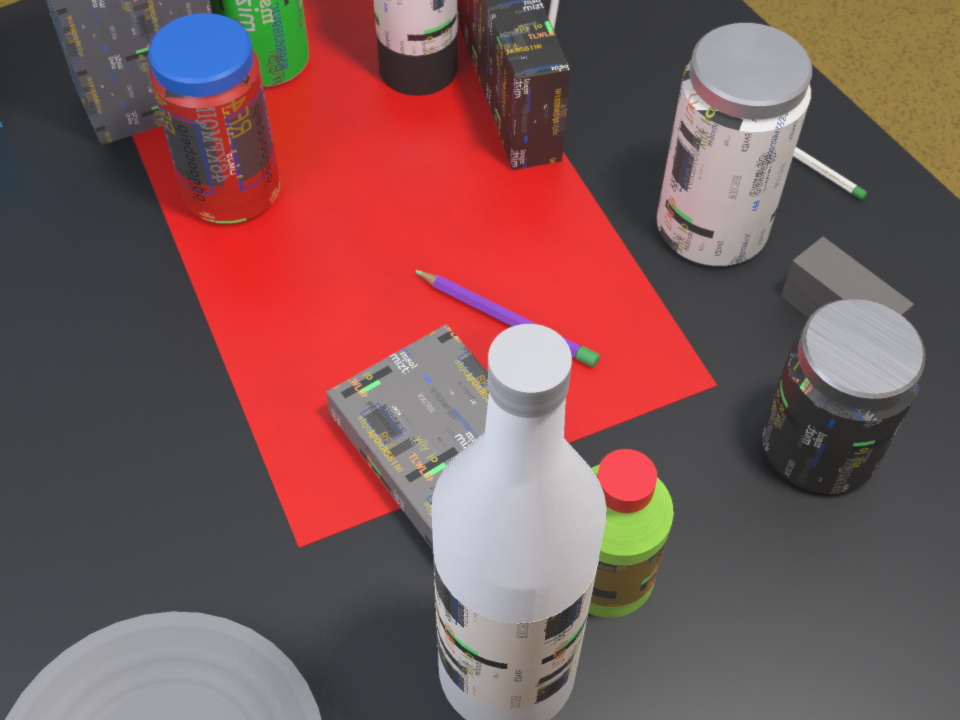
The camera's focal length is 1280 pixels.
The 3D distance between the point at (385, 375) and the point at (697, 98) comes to 0.252 m.
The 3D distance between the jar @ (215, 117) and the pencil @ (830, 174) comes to 0.430 m.
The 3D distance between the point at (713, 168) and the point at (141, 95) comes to 0.409 m.
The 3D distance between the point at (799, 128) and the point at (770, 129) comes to 0.032 m.
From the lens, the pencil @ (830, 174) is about 0.909 m away.
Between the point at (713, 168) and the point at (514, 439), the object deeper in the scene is the point at (713, 168).
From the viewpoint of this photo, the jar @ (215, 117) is 0.796 m away.
